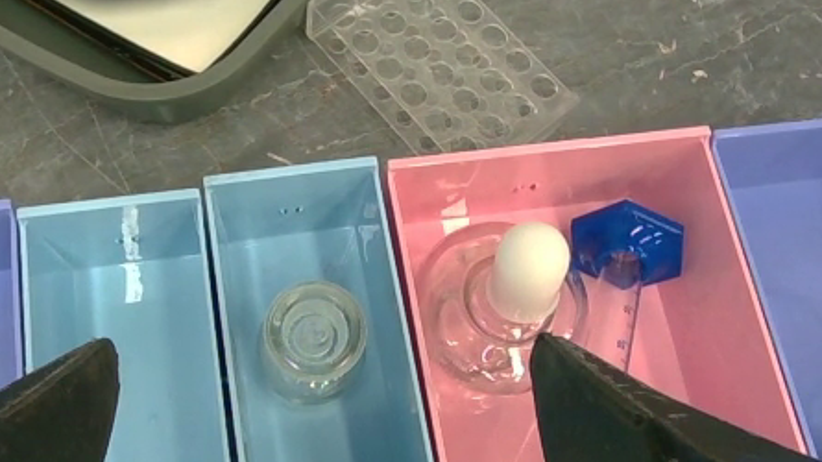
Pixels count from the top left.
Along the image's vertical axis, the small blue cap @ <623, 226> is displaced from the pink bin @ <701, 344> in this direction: up.
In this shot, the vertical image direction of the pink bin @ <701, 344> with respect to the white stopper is down.
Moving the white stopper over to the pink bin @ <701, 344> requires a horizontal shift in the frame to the right.
